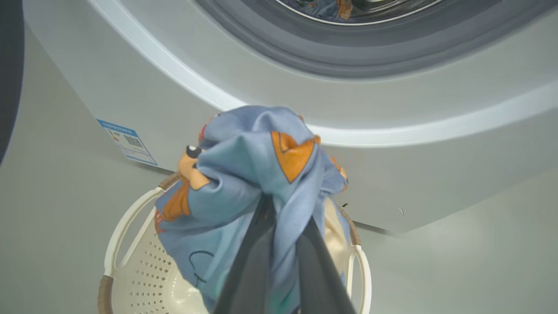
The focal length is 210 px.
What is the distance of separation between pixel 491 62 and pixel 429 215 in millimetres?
250

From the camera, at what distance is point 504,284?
525mm

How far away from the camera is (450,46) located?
6.96 inches

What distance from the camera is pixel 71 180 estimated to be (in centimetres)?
39.5

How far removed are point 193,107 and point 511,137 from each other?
1.139 feet

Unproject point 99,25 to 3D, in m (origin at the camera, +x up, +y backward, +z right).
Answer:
(0.135, -0.196, -0.173)

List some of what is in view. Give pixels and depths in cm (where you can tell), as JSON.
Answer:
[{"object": "washer", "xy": [130, 87], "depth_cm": 25.7}, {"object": "drum", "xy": [381, 8]}]

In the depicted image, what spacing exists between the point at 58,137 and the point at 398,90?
0.62 meters

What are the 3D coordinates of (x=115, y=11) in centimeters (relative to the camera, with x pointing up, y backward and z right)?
(14.2, -18.8, -15.1)

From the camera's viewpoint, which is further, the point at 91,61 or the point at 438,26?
the point at 91,61

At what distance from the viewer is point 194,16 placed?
0.638 feet

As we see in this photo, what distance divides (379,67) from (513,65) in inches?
4.24

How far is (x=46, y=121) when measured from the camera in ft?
1.43

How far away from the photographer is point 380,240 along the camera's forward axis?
498 millimetres

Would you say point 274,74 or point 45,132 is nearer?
point 274,74

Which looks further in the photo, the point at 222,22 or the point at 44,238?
the point at 44,238

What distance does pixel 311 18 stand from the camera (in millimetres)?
187

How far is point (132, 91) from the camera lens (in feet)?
0.86
